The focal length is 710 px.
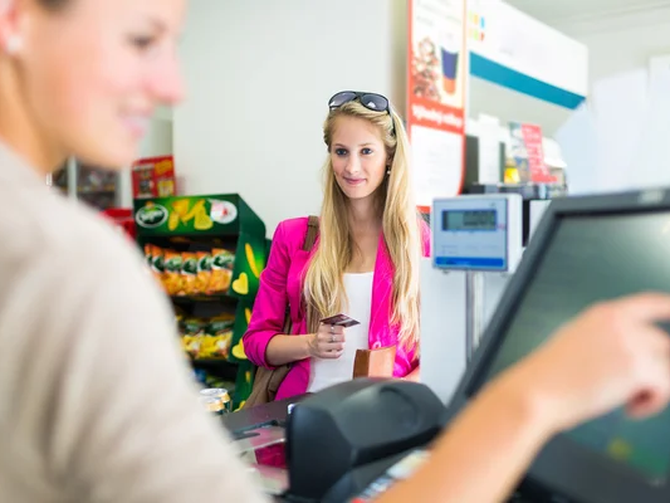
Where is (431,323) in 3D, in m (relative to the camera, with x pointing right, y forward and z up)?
(0.20, 1.49, -0.15)

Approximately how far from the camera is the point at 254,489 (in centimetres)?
56

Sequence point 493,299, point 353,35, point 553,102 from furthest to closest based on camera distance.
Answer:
point 553,102, point 353,35, point 493,299

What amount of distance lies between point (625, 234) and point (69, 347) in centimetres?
63

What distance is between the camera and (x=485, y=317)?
136 cm

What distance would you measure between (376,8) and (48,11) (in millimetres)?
3942

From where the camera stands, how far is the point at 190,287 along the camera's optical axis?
488 centimetres

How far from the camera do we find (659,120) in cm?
98

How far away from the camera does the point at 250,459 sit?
1295mm

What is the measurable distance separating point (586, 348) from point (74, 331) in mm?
394

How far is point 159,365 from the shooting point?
1.74 feet

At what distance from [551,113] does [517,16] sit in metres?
3.56

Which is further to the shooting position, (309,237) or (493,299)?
(309,237)

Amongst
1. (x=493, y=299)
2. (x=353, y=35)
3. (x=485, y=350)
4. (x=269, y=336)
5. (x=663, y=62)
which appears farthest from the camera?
(x=663, y=62)

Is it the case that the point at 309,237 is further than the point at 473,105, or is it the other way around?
the point at 473,105

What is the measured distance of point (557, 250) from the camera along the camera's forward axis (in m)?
0.91

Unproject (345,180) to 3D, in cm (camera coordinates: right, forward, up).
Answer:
(4, 268, 27)

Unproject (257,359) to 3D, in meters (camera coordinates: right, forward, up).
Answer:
(-0.28, 2.56, -0.39)

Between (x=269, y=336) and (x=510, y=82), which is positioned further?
(x=510, y=82)

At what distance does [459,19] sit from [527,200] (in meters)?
3.70

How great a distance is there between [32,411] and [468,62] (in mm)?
4750

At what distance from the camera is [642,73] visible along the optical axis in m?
1.02

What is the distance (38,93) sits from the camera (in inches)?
24.1
